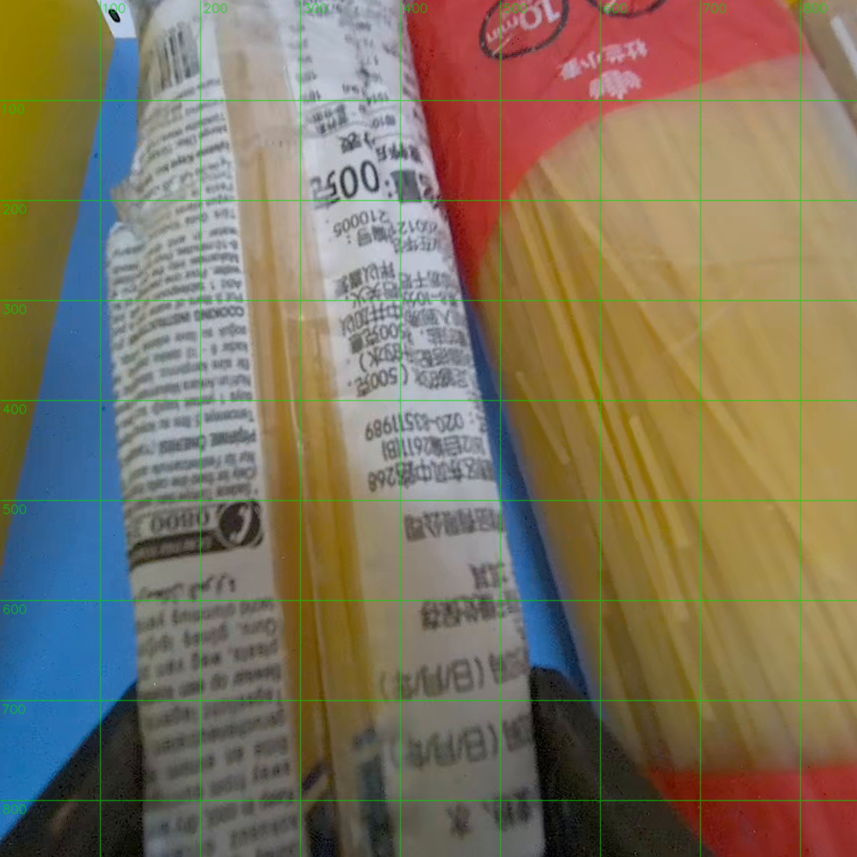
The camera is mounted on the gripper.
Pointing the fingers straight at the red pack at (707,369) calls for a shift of 6 cm right and 4 cm up.
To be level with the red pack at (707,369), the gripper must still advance 3 cm.
